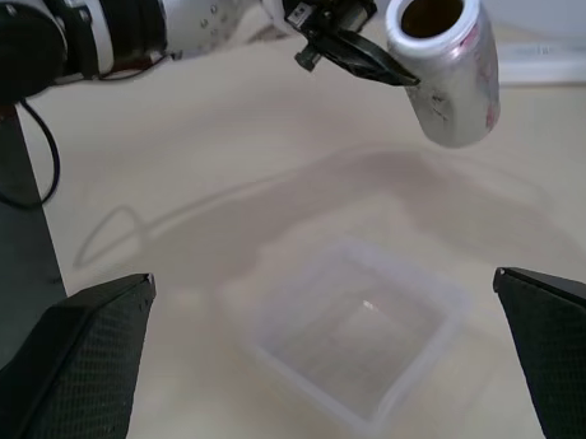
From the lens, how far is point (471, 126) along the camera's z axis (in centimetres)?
35.9

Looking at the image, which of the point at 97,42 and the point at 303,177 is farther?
the point at 303,177

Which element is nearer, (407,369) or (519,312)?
(519,312)

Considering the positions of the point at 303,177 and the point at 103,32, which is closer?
the point at 103,32

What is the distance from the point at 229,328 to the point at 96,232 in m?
0.169

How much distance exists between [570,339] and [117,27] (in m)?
0.309

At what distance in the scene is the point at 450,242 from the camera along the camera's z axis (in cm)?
41.5

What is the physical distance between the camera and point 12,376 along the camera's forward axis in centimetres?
6.3

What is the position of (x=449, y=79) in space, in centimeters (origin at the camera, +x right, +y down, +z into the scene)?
(9.2, -8.3, 30.4)

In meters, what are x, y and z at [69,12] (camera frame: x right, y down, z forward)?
(-0.128, -0.119, 0.292)

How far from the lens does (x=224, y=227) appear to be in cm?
43.8

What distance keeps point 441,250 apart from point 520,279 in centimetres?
32.1

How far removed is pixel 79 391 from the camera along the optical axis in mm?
67

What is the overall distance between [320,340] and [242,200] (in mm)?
178

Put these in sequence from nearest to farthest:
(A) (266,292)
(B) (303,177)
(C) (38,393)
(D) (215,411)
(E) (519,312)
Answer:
(C) (38,393), (E) (519,312), (D) (215,411), (A) (266,292), (B) (303,177)

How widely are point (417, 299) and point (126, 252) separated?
0.234 metres

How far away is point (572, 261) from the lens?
0.394 m

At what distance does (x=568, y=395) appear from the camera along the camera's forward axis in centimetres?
7.7

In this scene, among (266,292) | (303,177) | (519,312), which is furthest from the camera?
(303,177)

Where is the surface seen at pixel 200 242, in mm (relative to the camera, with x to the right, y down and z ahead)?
(-77, 19, 423)

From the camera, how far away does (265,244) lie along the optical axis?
0.417 meters

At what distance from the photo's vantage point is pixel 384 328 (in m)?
0.340

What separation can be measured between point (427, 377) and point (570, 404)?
9.73 inches
